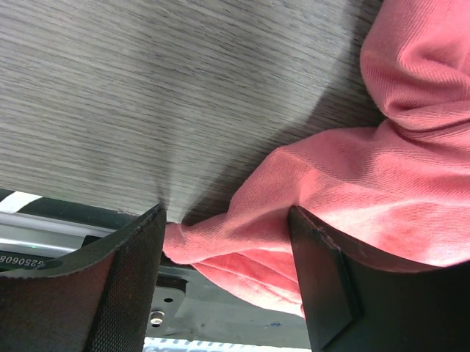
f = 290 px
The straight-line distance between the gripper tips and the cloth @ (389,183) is eight centimetres.
